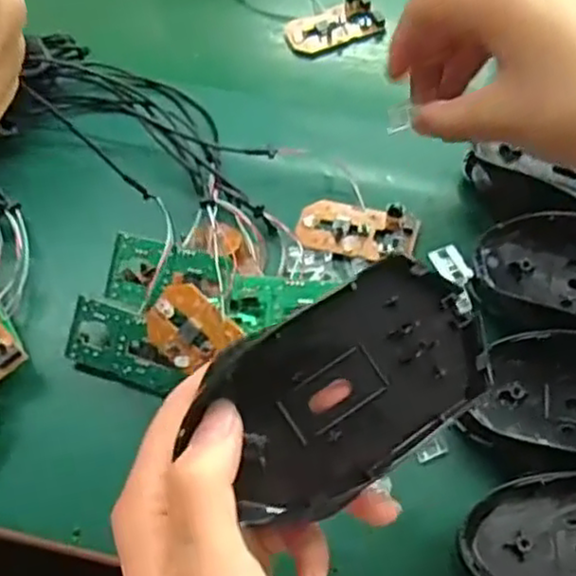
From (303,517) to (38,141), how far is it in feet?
1.048

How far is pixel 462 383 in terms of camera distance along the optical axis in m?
0.252

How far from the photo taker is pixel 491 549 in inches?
12.10

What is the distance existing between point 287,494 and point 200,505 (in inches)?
1.44

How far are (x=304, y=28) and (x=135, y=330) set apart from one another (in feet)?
0.858

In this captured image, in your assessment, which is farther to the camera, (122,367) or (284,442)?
(122,367)

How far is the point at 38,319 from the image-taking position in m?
0.412

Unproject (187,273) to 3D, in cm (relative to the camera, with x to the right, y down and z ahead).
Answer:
(-5.4, -0.8, 38.0)

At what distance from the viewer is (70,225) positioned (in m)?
0.447

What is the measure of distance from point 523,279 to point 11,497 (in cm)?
28.7

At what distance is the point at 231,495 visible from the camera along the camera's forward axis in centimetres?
22.3

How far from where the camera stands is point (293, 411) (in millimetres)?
246

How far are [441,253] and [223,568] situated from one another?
242mm

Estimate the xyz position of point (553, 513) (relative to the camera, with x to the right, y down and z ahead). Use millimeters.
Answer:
(121, 102, 316)

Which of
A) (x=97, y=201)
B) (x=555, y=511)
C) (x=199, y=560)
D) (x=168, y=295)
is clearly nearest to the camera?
(x=199, y=560)

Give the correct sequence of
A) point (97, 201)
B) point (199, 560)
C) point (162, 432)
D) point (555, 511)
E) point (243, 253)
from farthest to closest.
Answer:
point (97, 201), point (243, 253), point (555, 511), point (162, 432), point (199, 560)

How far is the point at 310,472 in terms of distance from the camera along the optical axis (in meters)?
0.244

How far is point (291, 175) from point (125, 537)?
27.0cm

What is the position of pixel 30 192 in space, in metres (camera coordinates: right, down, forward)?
(-0.159, -0.059, 0.446)

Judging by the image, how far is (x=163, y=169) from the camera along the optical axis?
45.8cm

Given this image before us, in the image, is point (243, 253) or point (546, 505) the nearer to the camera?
point (546, 505)

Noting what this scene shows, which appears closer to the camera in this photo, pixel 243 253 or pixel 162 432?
pixel 162 432

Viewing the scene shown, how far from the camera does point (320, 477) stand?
24.5cm
